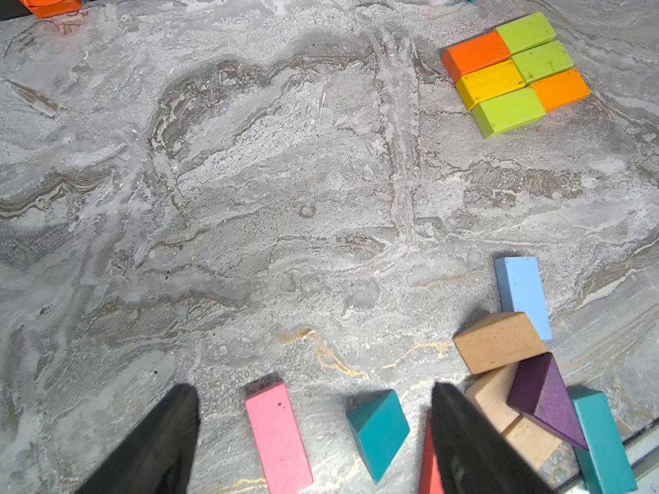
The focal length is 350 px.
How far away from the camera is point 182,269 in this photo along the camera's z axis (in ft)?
0.889

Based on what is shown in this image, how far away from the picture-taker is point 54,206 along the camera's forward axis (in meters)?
0.264

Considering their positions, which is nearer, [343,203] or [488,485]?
[488,485]

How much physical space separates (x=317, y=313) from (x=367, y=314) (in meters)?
0.039

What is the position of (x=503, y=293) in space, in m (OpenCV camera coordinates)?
(0.141, 0.034, 0.299)

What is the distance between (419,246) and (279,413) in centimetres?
16.0

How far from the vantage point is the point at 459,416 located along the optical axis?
0.289 feet

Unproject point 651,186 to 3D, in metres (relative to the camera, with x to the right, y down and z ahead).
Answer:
(0.308, -0.056, 0.346)

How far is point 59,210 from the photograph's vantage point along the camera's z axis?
10.40 inches

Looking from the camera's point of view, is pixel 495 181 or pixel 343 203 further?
pixel 495 181

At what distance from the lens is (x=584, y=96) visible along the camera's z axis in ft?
1.095

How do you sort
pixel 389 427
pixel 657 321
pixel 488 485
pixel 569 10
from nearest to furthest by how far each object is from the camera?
pixel 488 485, pixel 389 427, pixel 657 321, pixel 569 10

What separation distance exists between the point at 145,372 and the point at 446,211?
26.3 cm

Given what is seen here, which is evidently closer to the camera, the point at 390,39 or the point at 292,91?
the point at 292,91

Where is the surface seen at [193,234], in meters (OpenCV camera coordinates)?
(-0.107, -0.010, 0.276)

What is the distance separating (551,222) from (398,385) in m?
0.193

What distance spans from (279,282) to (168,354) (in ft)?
0.303

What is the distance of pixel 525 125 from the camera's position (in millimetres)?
338

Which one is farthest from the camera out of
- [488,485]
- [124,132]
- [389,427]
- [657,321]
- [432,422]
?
[657,321]

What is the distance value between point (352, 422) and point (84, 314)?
203mm

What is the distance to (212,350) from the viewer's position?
0.871ft

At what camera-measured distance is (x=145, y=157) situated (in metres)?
0.280

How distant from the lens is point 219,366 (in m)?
0.265
